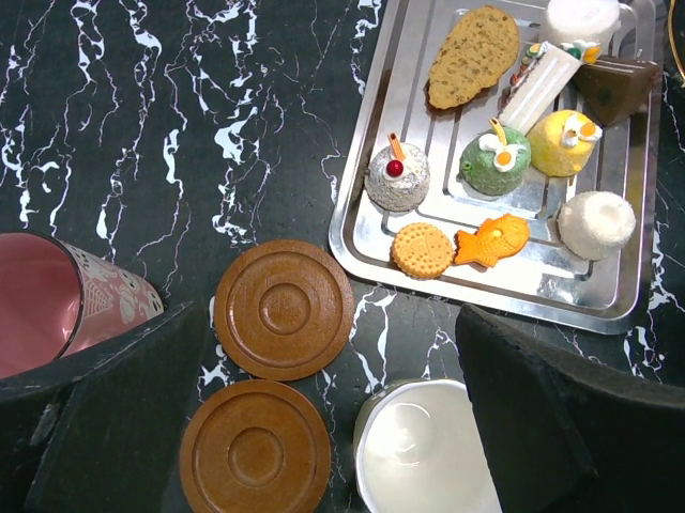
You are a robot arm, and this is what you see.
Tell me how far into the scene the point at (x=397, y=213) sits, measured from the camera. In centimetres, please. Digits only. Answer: 35.5
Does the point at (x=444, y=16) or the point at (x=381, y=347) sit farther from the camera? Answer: point at (x=444, y=16)
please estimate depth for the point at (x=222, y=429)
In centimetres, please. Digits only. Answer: 30.5
